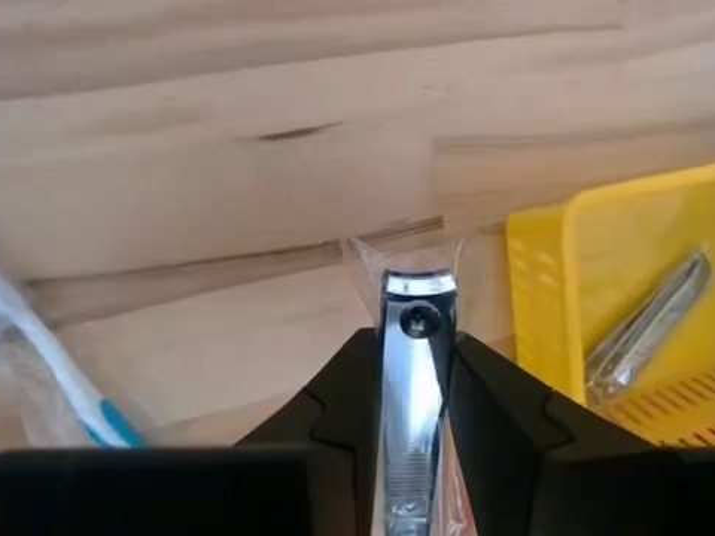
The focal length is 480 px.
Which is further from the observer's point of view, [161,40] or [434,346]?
[161,40]

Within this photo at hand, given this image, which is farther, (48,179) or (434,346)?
(48,179)

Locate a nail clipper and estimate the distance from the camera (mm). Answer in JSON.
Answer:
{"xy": [414, 322], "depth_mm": 98}

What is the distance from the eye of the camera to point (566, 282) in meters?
0.127

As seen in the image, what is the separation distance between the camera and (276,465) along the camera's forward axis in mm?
35

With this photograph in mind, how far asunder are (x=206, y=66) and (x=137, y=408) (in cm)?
11.4

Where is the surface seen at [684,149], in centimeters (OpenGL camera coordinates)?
(13.5, 4.9, -19.4)

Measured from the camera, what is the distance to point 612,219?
7.47 inches

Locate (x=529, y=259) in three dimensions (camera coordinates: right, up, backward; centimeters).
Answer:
(5.7, 0.3, -15.8)

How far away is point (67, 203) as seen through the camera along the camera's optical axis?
0.147 m

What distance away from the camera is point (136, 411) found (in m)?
0.164

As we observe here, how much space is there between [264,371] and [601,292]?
138 millimetres

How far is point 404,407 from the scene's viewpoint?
0.344 ft

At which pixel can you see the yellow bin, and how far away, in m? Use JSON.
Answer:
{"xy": [665, 283], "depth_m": 0.199}

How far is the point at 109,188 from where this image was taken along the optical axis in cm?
14.9

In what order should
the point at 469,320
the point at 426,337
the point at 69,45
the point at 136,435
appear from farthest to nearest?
the point at 469,320, the point at 136,435, the point at 69,45, the point at 426,337

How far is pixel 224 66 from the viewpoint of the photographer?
0.149 metres

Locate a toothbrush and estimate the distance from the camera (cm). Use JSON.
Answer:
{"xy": [26, 326], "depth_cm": 14.5}

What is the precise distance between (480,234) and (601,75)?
7.5 cm

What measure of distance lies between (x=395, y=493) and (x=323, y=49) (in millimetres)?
131
